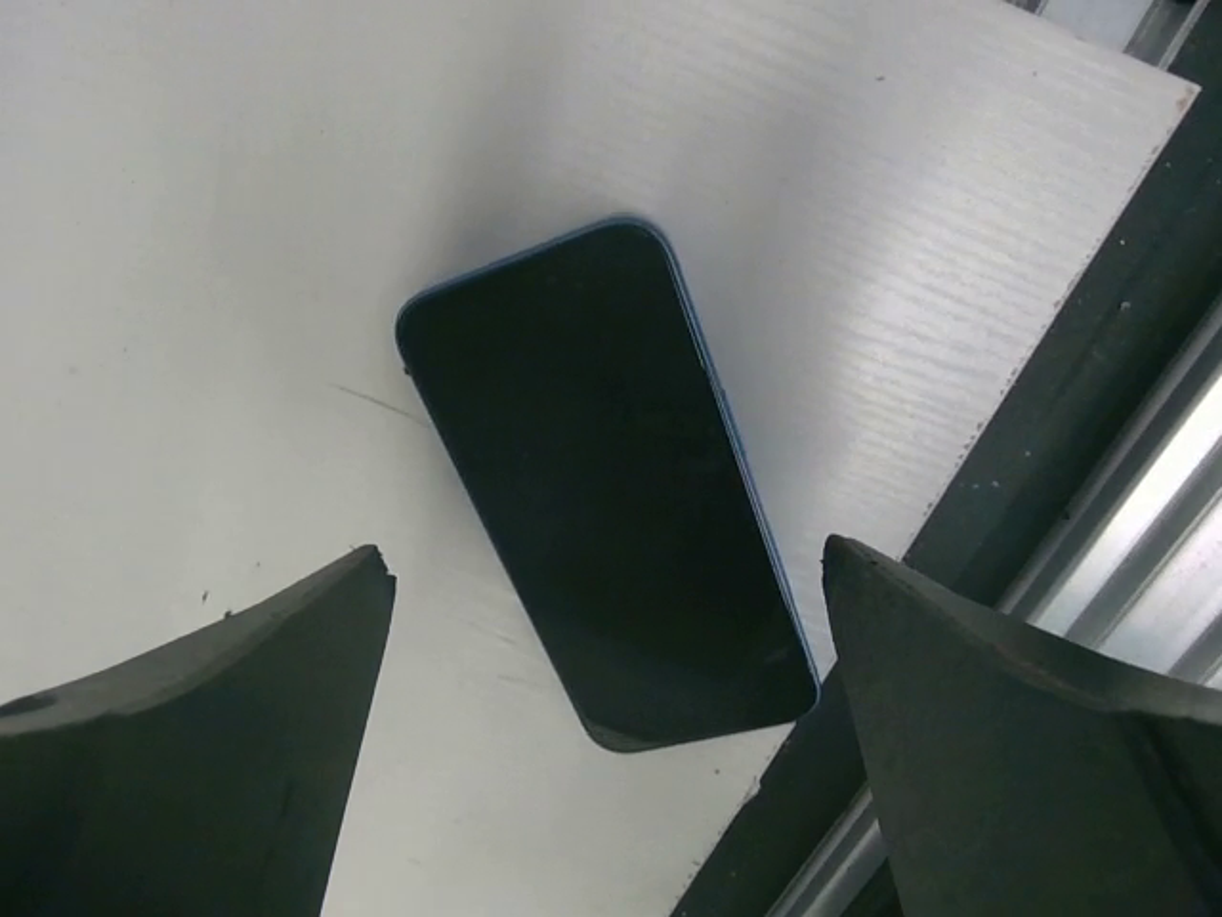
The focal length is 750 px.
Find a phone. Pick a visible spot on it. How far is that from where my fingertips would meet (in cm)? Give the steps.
Where the fingertips would meet: pixel (606, 556), depth ≈ 14.9 cm
Phone: pixel (558, 363), depth ≈ 18.0 cm
Ahead = object depth - fingertip depth = 18.0 - 14.9 = 3.1 cm
Right of the fingertips ≈ -1.2 cm
Down from the fingertips ≈ -4.3 cm
Total distance = √(ahead² + right² + down²) = √(3.1² + (-1.2)² + (-4.3)²) = 5.4 cm
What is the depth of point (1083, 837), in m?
0.07
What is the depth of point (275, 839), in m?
0.10
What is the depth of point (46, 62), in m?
0.18
